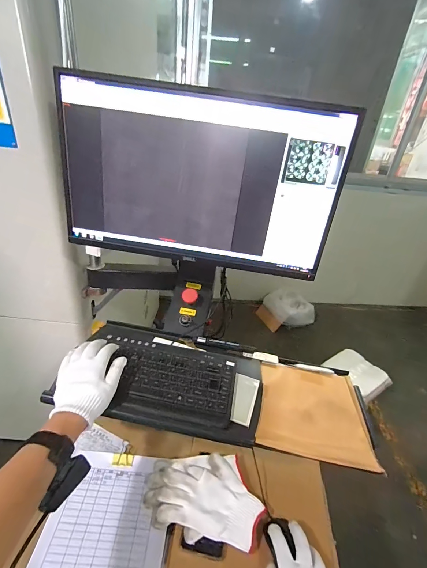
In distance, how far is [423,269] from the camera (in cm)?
187.7

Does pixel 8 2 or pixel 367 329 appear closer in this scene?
pixel 8 2

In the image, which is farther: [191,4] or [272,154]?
[191,4]

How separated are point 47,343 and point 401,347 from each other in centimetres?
237.5

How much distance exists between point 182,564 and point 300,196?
674 mm

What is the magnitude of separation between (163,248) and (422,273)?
1.947m

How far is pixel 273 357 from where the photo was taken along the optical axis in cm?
64.9

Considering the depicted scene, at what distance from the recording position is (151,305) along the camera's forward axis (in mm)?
1610

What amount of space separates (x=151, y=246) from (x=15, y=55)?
427 mm

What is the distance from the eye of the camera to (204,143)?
1.714 feet

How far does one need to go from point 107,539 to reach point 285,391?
1.332 ft

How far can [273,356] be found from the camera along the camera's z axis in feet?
2.142

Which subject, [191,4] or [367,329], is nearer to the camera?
[191,4]

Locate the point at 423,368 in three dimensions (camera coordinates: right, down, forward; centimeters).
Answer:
(155.7, 63.1, 211.3)

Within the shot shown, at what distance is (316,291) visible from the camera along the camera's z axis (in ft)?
6.630

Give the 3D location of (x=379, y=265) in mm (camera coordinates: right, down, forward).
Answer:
(1121, -122, 1920)

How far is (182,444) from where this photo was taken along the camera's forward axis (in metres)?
0.639

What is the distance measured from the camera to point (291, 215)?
22.45 inches

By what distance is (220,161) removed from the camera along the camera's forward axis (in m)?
0.530

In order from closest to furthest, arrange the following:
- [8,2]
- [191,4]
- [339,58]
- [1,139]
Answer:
[8,2] → [1,139] → [191,4] → [339,58]

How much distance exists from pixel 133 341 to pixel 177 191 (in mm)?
330

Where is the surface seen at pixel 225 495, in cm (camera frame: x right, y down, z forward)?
(2.2, 39.6, 53.2)

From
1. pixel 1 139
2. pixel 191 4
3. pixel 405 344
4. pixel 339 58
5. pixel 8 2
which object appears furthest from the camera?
pixel 405 344
